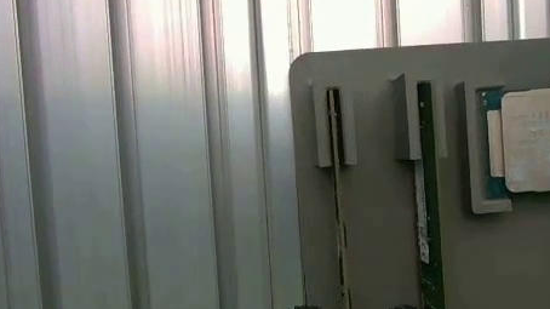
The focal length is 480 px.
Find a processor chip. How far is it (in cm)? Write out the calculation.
Position in the image: (546, 122)
Edges: (545, 88), (547, 190)
Apparent size = sqrt((547 - 545)**2 + (190 - 88)**2) = 102 px
Physical size ~ 4.3 cm
Distance from the camera = focal length * physical size / apparent size = 480 * 4.3 / 102 = 20.2 cm
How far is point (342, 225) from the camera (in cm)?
19.0
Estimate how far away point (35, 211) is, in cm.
21.2
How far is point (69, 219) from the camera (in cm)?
21.3
